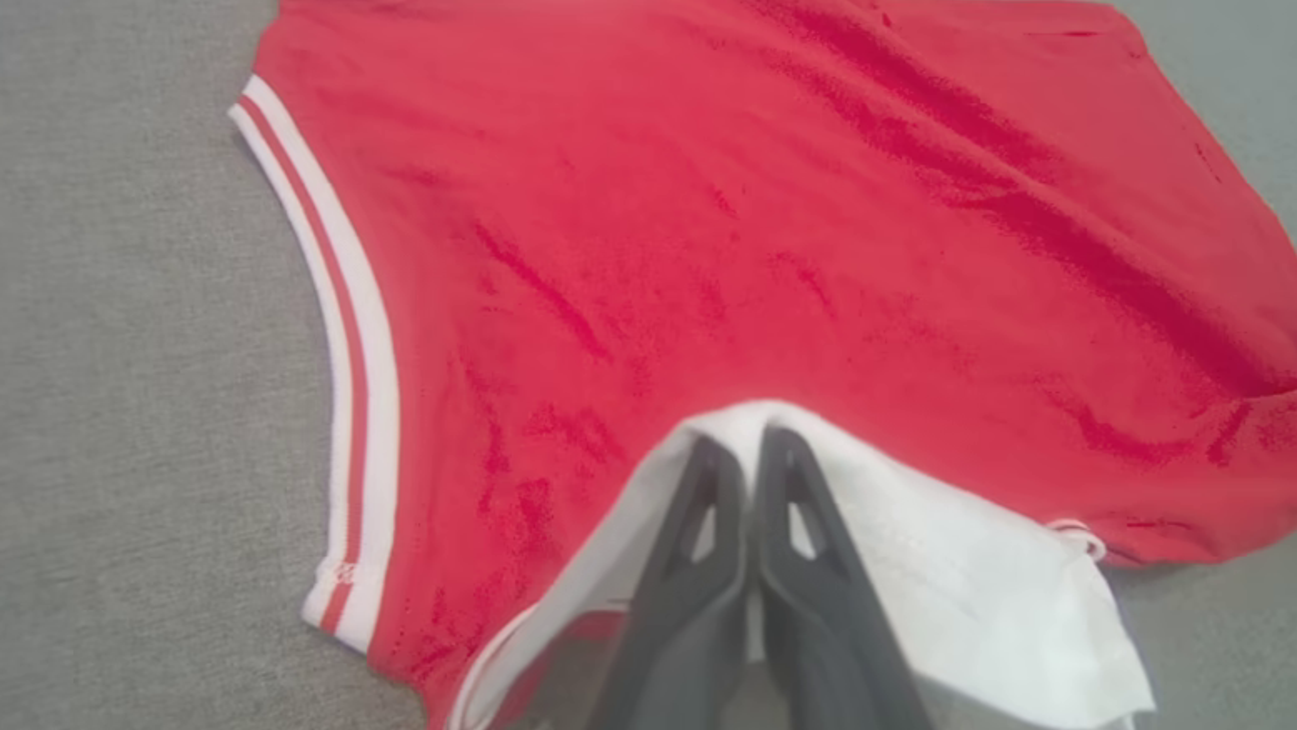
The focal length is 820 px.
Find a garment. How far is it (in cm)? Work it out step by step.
Location: (704, 195)
Opposite edges: (304, 251), (1293, 526)
Apparent size = √((1293 − 304)² + (526 − 251)²) = 1027 px
Physical size ≈ 31.9 cm
Depth = focal length × physical size ÷ apparent size = 820 × 31.9 ÷ 1027 = 25.5 cm
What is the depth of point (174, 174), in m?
0.227
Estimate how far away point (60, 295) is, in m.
0.200
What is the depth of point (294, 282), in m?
0.222
